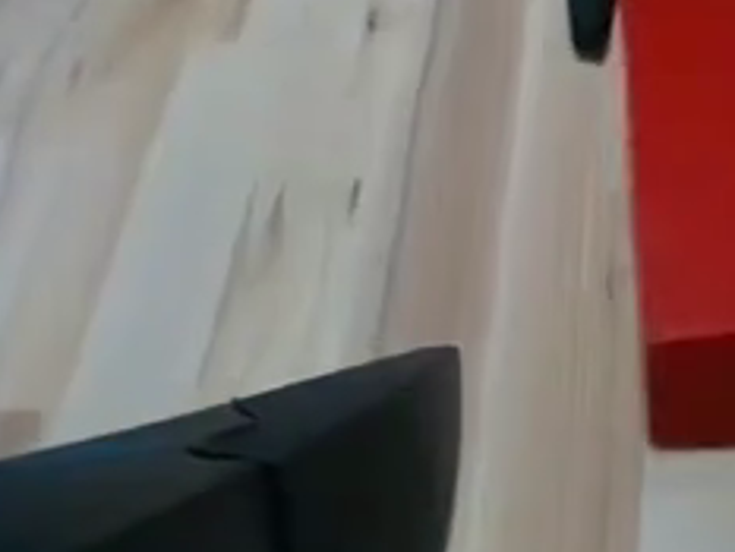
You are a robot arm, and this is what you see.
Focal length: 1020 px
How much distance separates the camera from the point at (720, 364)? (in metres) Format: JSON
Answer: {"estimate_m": 0.07}
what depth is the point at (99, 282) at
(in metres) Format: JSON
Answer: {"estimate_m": 0.35}
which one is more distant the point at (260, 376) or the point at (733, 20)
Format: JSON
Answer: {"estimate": "point at (260, 376)"}
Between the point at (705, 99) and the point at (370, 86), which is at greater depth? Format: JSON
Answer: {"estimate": "point at (370, 86)"}
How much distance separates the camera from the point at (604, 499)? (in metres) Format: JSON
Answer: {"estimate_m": 0.26}
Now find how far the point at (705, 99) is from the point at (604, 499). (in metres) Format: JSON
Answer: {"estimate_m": 0.18}
